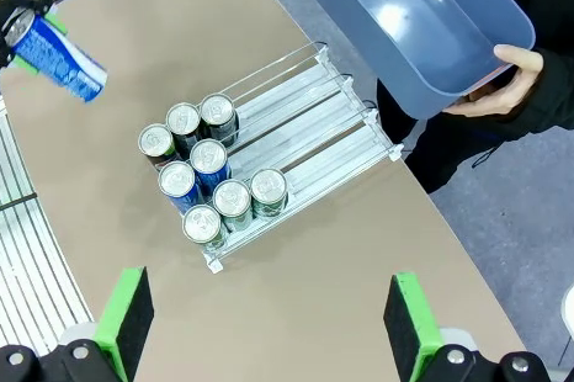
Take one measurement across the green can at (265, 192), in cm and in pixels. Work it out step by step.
Actual span ≈ 4.8 cm
Opposite edges: (251, 192), (287, 192)
Span in the image = 287 - 251 = 36 px
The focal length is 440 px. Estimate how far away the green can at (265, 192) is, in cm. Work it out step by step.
Depth = focal length · actual span / span in the image = 440 · 4.8 / 36 = 58.7 cm
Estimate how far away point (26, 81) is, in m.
0.821
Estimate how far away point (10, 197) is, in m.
0.883
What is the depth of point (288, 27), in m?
0.844
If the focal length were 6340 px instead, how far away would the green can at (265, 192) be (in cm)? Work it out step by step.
Depth = focal length · actual span / span in the image = 6340 · 4.8 / 36 = 845.3 cm
